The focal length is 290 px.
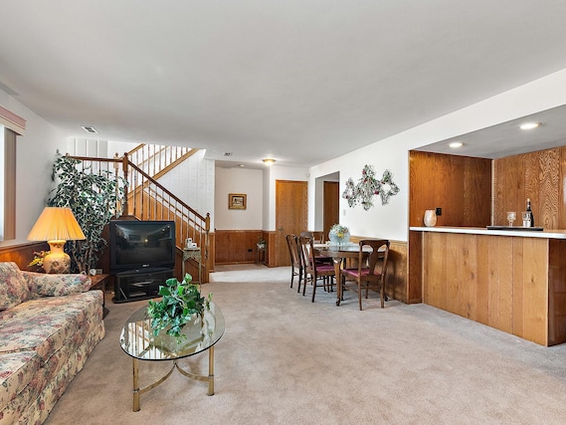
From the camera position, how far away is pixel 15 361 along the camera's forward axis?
59.8 inches

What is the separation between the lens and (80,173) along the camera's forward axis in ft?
13.3

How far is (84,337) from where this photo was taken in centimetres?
234

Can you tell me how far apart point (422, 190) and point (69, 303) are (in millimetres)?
4150

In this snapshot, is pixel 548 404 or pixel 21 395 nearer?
pixel 21 395

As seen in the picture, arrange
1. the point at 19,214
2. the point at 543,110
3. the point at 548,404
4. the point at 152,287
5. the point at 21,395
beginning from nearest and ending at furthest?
the point at 21,395
the point at 548,404
the point at 543,110
the point at 19,214
the point at 152,287

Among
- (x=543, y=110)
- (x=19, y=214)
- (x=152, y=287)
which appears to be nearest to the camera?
(x=543, y=110)

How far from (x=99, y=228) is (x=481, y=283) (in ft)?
16.0

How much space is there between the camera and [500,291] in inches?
120

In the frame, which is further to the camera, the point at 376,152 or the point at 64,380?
the point at 376,152

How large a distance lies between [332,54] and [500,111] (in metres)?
1.83

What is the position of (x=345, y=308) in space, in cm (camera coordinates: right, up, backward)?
(82, -124, -380)

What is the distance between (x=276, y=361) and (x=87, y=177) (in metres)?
3.54

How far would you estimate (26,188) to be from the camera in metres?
3.46

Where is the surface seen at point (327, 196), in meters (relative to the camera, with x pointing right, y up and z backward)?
(1.12, 0.40, -7.31)

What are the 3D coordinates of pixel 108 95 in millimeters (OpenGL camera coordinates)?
(-1699, 1149, -2935)

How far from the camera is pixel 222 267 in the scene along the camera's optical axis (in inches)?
268

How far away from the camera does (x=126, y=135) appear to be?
447cm

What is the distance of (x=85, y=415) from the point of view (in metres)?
1.74

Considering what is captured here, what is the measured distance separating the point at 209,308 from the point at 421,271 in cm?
302

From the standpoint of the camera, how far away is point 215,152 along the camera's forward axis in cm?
555

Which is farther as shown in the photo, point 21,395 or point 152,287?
point 152,287

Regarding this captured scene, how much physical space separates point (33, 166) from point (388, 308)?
4715 millimetres
